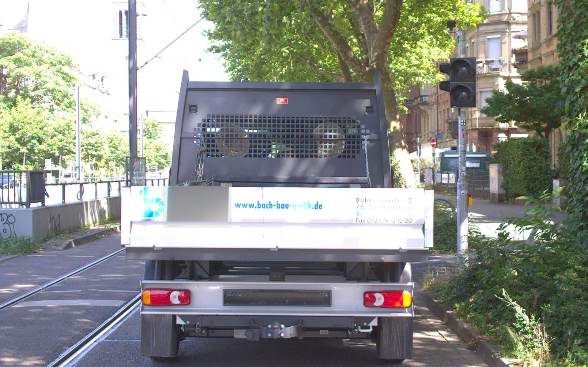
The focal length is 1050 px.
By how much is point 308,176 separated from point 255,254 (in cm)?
247

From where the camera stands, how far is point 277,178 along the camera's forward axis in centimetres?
923

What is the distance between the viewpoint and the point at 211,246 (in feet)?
22.3

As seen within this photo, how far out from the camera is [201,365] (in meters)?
8.07

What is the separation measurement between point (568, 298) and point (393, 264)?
2325mm

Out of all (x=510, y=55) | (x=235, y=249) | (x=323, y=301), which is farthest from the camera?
(x=510, y=55)

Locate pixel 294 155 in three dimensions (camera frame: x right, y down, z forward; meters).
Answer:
(0.02, -0.21, 9.18)

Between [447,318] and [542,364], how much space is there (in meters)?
3.18

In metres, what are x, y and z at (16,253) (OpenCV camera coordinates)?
(-4.84, 1.28, 18.43)

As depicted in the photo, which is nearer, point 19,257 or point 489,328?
point 489,328

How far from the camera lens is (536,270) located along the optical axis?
31.0 ft

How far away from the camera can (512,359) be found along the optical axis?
791 centimetres

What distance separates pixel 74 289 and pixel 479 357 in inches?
250

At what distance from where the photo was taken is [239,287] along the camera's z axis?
26.5ft

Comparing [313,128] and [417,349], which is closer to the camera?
[417,349]

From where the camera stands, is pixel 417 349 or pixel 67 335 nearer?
pixel 417 349

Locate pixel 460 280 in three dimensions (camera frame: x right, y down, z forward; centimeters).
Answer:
(194, 116, 1209)

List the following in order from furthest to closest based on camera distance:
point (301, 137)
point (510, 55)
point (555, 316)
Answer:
1. point (510, 55)
2. point (301, 137)
3. point (555, 316)

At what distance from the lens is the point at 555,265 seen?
9.40 metres

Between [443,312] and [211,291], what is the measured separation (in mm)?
4499

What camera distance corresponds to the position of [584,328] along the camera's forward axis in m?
7.66

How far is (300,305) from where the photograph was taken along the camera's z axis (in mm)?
7235

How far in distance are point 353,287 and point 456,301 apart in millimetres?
3372
